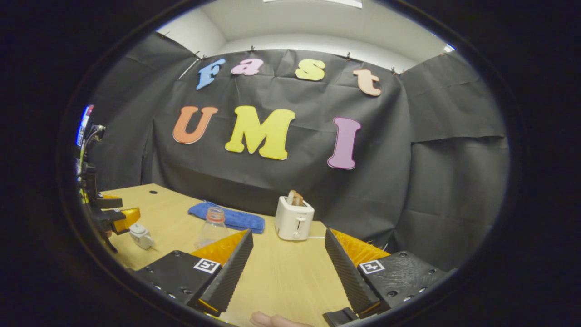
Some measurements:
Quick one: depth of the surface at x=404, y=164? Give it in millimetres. 613 millimetres.
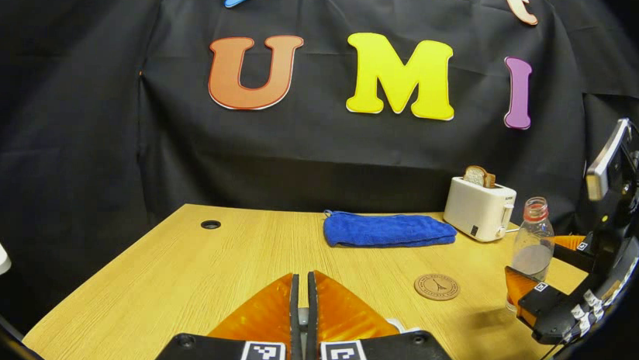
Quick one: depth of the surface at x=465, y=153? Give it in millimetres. 685 millimetres.
